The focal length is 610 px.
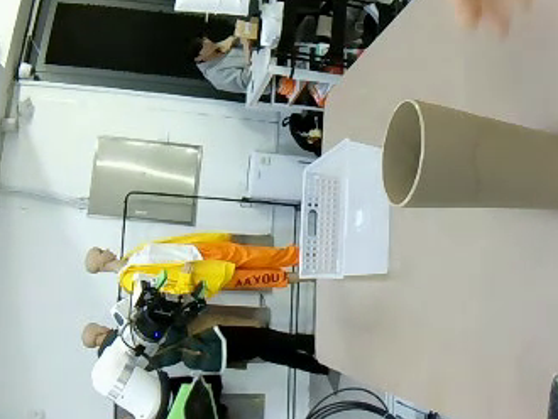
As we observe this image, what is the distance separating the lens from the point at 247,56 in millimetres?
4096

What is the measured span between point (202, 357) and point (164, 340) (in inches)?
100.50

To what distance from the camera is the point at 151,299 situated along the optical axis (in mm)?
1299

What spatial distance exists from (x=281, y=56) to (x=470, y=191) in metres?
2.979

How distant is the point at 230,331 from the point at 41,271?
1579mm

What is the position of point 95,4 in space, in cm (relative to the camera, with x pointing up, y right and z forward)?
(162.3, -151.0, 462.2)

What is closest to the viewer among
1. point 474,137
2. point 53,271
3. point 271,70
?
point 474,137

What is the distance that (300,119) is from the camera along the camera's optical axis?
4021 millimetres

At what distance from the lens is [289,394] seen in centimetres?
443.2

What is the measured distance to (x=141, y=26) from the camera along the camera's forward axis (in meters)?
4.688

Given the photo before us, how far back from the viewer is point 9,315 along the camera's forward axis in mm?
4206

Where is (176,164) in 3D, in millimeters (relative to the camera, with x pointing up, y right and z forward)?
(333, -773, 4580)

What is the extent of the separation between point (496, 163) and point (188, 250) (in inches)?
133.90

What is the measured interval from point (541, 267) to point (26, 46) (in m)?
4.732

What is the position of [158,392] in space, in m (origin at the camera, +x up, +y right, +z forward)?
(-0.402, -0.276, 1.312)

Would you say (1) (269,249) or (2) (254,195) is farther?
(2) (254,195)

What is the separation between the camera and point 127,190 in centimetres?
448.5

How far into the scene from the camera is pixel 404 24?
0.913m

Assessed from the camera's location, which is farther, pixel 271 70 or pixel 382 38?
pixel 271 70

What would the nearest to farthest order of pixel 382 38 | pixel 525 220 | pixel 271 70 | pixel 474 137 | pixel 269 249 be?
pixel 474 137, pixel 525 220, pixel 382 38, pixel 271 70, pixel 269 249

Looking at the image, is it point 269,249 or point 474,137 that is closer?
point 474,137

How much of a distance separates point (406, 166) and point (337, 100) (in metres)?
0.762

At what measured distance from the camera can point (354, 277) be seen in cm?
105.2
